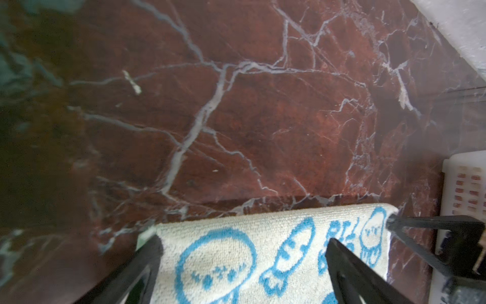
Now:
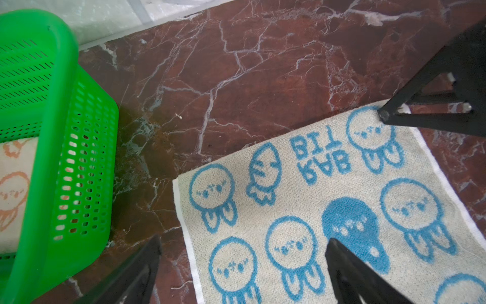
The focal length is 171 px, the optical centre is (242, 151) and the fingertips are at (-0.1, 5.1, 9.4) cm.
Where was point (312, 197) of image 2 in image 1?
[316, 290]
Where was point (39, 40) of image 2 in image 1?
out of view
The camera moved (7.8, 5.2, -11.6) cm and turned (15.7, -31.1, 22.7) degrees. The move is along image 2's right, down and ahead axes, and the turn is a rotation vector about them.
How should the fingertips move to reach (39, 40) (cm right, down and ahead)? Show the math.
Match in image 1: out of view, so can't triangulate
Depth by eye ≈ 17.1 cm
Right of the camera ≈ -20.3 cm
Down from the camera ≈ -10.4 cm
Offset = (right, down, depth) − fingertips = (-20.3, -10.4, 17.1) − (-0.1, 5.1, 9.4) = (-20.2, -15.5, 7.7) cm
Between the fingers? no
